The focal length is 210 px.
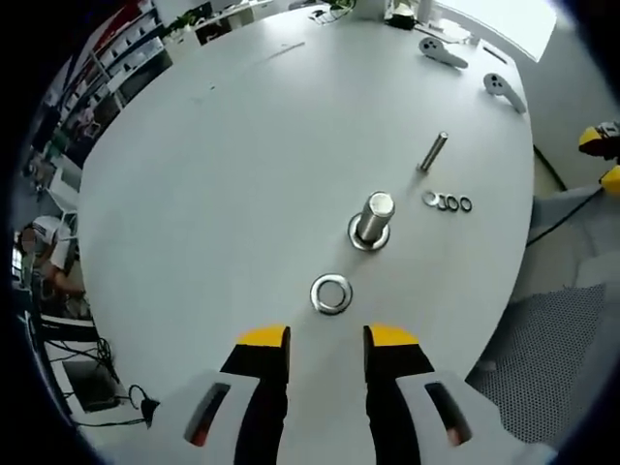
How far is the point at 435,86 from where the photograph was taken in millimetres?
265

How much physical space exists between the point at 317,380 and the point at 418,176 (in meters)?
0.232

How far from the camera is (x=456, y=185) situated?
0.660 ft

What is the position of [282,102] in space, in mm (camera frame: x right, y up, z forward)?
(-62, 200, 254)

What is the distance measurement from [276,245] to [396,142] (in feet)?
0.601

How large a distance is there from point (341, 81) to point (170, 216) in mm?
326

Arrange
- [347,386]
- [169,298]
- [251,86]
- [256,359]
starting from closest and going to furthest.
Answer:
[256,359], [347,386], [169,298], [251,86]

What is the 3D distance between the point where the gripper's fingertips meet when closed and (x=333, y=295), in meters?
0.052

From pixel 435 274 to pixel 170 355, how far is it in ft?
0.997

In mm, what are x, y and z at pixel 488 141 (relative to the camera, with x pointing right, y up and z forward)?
(265, 153, 223)

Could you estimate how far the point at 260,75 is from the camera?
11.45 inches

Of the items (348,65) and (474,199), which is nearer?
(474,199)

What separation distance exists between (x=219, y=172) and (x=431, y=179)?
251 mm

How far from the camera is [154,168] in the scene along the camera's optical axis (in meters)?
0.238

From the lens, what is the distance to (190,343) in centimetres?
16.3

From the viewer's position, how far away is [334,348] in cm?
16.1

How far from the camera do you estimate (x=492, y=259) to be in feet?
0.571

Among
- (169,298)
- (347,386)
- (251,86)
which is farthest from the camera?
(251,86)

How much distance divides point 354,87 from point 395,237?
248mm

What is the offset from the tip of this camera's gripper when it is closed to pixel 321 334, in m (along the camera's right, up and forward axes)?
(0.000, -0.035, 0.041)

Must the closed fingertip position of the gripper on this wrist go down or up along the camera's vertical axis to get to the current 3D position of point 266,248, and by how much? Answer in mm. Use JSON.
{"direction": "up", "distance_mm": 39}

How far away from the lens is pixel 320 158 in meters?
0.217

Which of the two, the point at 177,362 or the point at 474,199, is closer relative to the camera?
the point at 177,362

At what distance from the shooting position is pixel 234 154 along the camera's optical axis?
0.745 feet

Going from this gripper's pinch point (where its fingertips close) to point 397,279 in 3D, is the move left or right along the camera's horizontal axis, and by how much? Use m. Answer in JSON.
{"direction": "right", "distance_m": 0.070}

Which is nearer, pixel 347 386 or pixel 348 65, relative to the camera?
pixel 347 386

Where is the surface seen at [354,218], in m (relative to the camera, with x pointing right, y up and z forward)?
(0.028, 0.017, 0.192)
